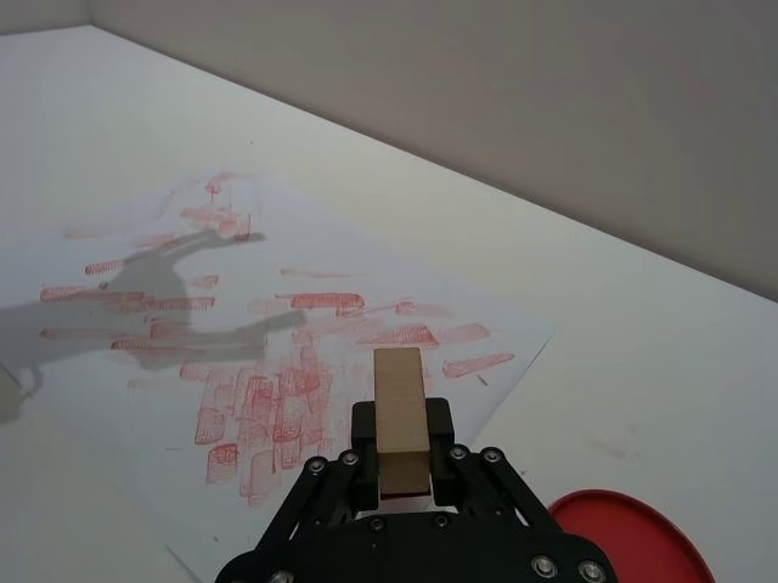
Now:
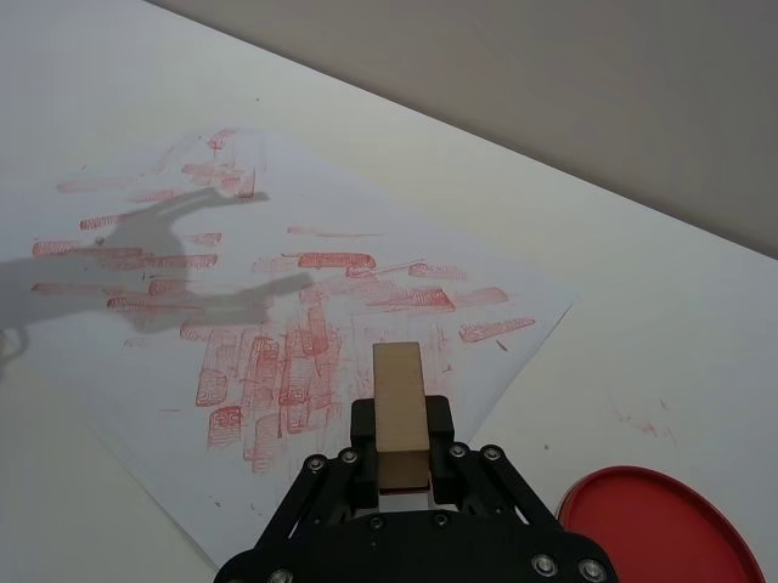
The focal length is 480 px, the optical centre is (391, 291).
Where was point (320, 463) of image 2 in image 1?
on the gripper
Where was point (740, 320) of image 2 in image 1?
[708, 350]
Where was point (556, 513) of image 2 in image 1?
hidden
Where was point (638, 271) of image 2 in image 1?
[613, 304]
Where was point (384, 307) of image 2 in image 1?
[372, 345]
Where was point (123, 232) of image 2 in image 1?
[126, 276]
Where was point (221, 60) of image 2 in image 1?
[218, 104]
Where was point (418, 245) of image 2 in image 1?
[405, 284]
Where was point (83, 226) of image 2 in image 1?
[88, 271]
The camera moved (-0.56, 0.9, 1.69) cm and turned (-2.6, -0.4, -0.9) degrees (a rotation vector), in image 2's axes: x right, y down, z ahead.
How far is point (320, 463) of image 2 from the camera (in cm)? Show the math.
Match in image 1: it moves with the camera, so can't triangulate
Depth by eye ≈ 14.4 cm
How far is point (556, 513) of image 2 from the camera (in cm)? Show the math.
Match in image 1: hidden, so can't triangulate
Depth by eye ≈ 17.7 cm
